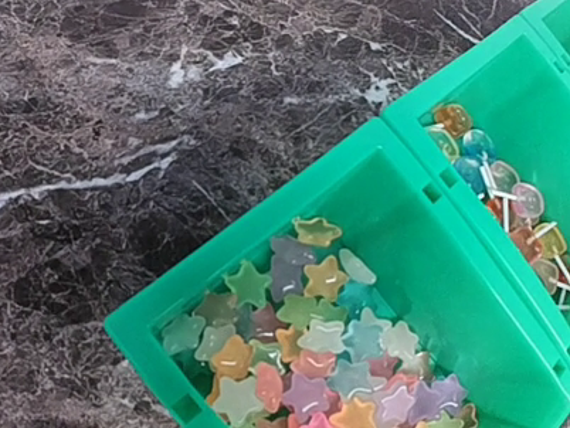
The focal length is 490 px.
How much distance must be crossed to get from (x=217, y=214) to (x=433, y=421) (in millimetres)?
145

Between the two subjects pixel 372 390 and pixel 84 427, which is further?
pixel 372 390

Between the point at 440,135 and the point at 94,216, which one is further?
the point at 440,135

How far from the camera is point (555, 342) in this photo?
168 mm

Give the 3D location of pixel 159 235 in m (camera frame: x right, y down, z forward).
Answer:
(-0.058, 0.010, 0.221)

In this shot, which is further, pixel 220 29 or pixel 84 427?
pixel 220 29

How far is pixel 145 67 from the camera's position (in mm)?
243

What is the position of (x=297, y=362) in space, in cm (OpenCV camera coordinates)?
(0.5, 6.5, 20.7)

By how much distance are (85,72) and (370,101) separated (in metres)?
0.159

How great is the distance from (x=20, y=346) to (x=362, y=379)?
0.510ft

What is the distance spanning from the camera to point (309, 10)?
0.929ft

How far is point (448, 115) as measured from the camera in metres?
0.276

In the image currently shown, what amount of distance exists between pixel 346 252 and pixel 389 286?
0.026 meters

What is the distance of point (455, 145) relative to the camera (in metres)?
0.267

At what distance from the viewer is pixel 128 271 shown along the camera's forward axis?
0.696 ft

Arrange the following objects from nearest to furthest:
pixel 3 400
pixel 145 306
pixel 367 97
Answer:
pixel 145 306 < pixel 3 400 < pixel 367 97

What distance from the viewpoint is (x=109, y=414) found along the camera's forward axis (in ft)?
0.629

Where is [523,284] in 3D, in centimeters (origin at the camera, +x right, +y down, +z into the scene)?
(9.2, 2.7, 17.0)

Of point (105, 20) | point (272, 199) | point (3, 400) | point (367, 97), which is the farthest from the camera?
point (367, 97)

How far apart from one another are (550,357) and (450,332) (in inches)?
1.98

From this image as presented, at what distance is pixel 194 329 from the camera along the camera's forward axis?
0.660 ft

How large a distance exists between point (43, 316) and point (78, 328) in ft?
0.057

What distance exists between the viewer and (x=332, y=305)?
0.734 feet
